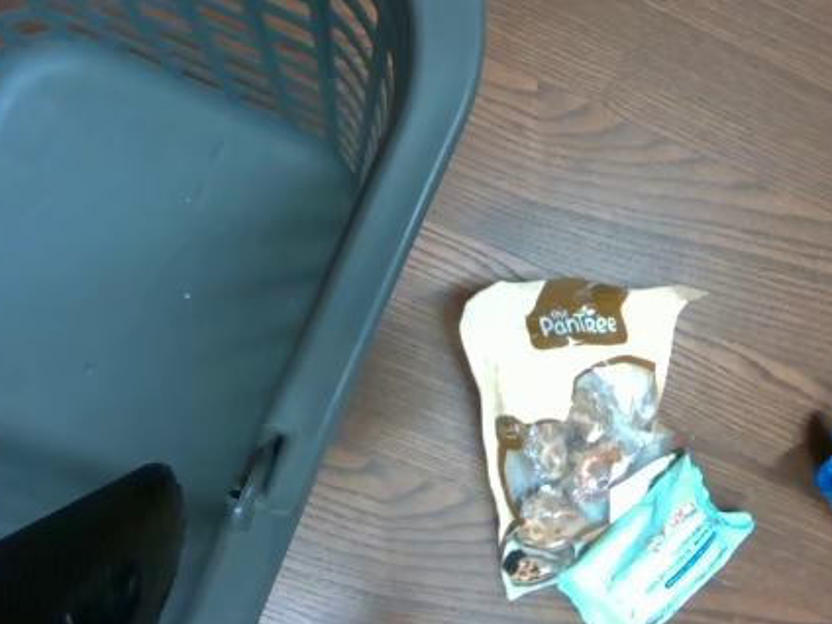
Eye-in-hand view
Teleop here — fingers closer to the beige snack pouch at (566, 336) or the grey basket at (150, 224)?
The beige snack pouch
I need to know whether the teal packet is less than 60 centimeters from the hand's fingertips.
Yep
